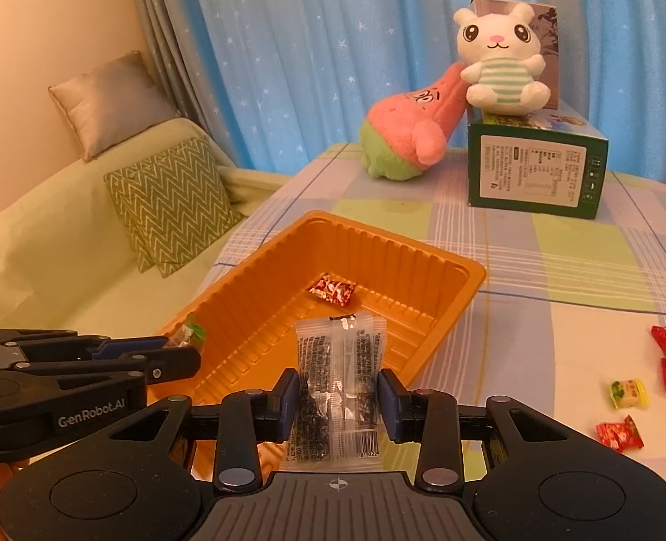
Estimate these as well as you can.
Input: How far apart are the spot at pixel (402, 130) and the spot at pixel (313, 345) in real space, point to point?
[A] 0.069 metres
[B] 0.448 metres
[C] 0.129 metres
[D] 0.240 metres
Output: B
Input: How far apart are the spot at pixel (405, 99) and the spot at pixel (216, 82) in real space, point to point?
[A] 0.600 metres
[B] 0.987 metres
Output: B
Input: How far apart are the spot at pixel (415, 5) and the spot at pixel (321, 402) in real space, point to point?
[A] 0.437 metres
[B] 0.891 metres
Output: B
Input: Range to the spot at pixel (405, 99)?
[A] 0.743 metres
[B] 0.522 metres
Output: B
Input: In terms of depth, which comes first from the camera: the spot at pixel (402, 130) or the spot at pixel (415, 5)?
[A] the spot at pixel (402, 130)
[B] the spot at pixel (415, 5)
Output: A
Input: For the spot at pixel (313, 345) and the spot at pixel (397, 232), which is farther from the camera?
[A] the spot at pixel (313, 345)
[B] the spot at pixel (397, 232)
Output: B
